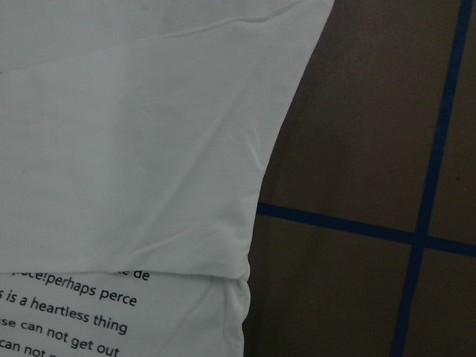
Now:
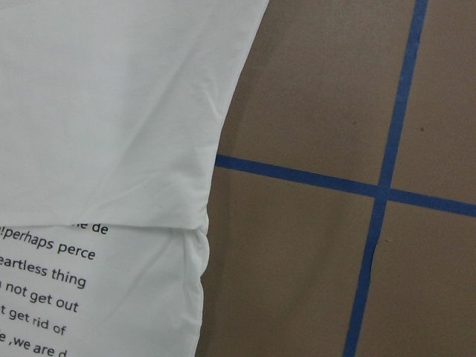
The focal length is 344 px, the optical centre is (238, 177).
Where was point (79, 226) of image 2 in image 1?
[121, 273]
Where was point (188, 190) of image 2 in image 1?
[231, 239]
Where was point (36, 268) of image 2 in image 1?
[78, 314]
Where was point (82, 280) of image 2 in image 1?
[123, 326]
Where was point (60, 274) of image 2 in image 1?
[102, 321]
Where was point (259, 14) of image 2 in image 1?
[299, 66]
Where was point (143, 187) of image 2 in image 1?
[186, 234]
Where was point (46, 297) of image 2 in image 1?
[87, 343]
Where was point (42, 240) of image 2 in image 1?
[85, 287]
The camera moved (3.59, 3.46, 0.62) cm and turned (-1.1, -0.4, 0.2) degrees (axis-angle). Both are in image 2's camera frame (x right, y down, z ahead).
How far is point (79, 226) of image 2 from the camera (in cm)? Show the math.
Match in image 1: (121, 273)
Lens distortion: small
Corrected for the turn = (121, 273) rotated by (1.1, 0.4, -0.2) degrees = (125, 266)
Parallax in x = 125 - 79 = 46 px
Pixels from centre = 125 - 238 = -113 px
Depth = (focal length * move right - pixels from centre * move ahead) / parallax = (344 * 3.59 - (-113) * 0.62) / 46 = (1234.96 - (-70.06)) / 46 = 1305.02 / 46 = 28.4 cm
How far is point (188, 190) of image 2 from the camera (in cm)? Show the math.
Match in image 1: (231, 239)
Lens distortion: small
Corrected for the turn = (231, 239) rotated by (1.1, 0.4, -0.2) degrees = (234, 232)
Parallax in x = 234 - 188 = 46 px
Pixels from centre = 234 - 238 = -4 px
Depth = (focal length * move right - pixels from centre * move ahead) / parallax = (344 * 3.59 - (-4) * 0.62) / 46 = (1234.96 - (-2.48)) / 46 = 1237.44 / 46 = 26.9 cm
